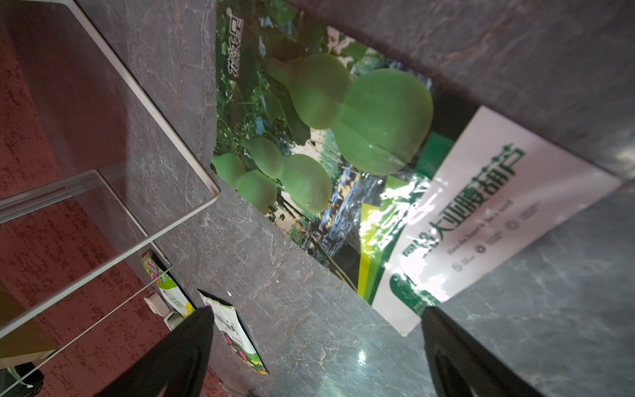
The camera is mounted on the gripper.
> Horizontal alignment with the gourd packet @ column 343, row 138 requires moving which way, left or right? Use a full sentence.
The side of the gripper that the gourd packet @ column 343, row 138 is on is the right.
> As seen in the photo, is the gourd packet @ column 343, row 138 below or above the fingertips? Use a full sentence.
In the photo, the gourd packet @ column 343, row 138 is above the fingertips.
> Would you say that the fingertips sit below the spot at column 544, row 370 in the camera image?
No.
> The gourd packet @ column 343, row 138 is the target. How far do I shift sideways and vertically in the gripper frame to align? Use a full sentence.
The in-plane displacement from the gripper axis to the gourd packet @ column 343, row 138 amounts to 0.5 in to the right and 2.4 in up.
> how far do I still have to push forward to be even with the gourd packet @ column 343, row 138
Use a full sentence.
Only counting the approach direction, the gourd packet @ column 343, row 138 is forward of the fingertip plane by 1.9 in.
